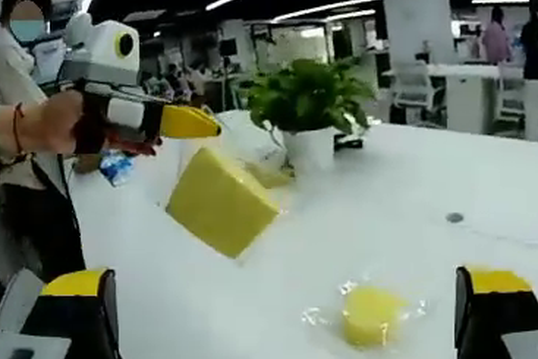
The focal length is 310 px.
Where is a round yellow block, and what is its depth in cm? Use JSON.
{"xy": [373, 309], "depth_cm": 33.0}
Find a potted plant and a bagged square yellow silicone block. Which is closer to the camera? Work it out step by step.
Potted plant: pixel (304, 98), depth: about 76.7 cm
Bagged square yellow silicone block: pixel (219, 201), depth: about 25.1 cm
Comparison: 25.1 < 76.7
Closer: bagged square yellow silicone block
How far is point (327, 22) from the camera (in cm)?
558.9
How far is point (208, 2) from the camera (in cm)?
558.6
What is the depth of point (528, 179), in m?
0.612
